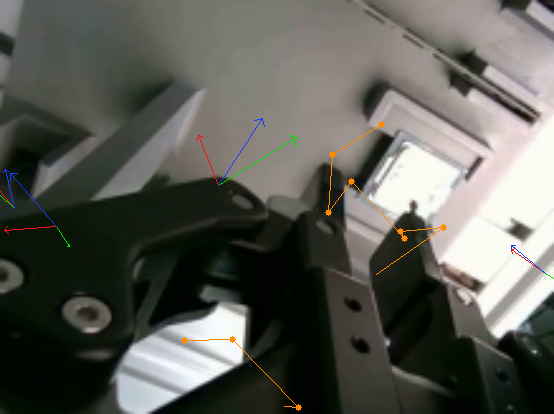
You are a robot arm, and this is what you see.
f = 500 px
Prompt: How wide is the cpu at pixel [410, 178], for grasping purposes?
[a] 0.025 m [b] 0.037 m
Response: b

